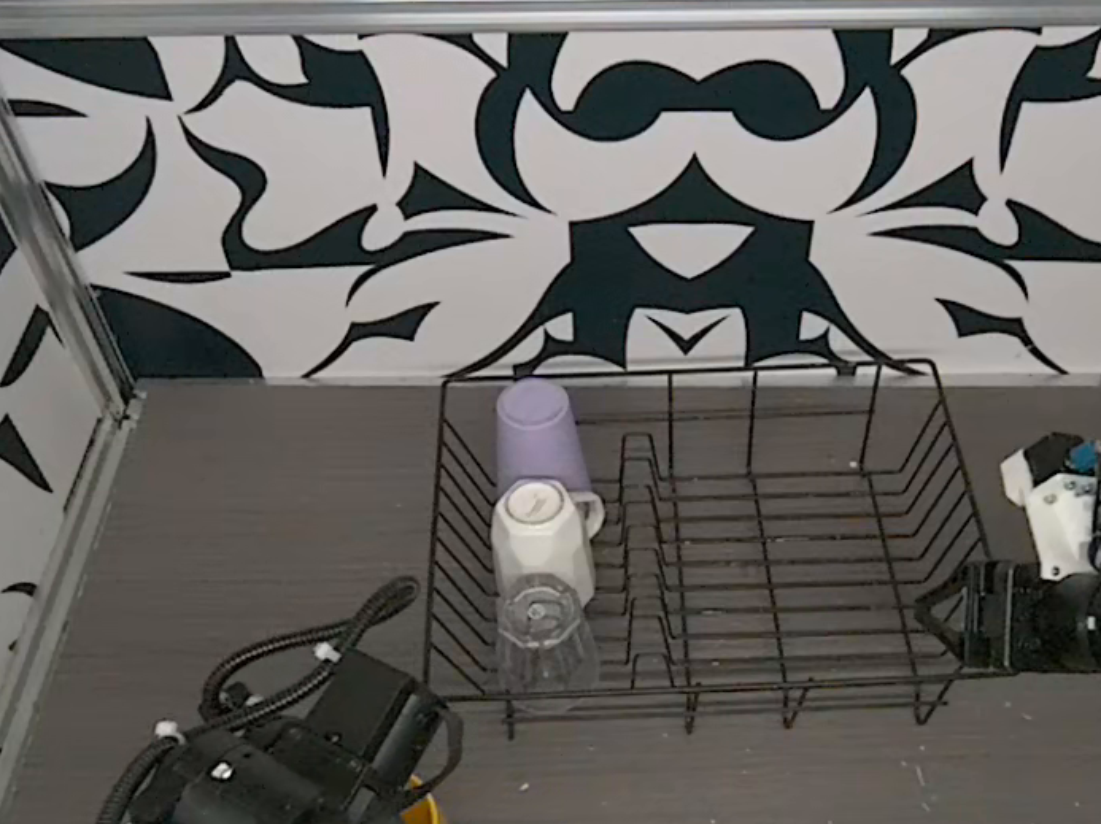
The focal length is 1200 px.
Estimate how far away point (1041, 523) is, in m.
0.739
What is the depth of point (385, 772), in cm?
62.0
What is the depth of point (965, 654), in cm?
73.5
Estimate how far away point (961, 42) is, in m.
1.001
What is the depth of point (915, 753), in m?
0.977
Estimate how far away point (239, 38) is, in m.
0.992
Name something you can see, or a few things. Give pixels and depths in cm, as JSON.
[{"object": "black wire dish rack", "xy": [772, 540], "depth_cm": 108.0}, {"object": "white ceramic mug", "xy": [536, 524], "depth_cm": 95.1}, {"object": "lavender plastic cup", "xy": [537, 421], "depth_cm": 99.6}]
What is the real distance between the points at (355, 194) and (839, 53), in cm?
45.0
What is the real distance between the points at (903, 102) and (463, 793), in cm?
69.4
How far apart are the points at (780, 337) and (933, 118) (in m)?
0.270
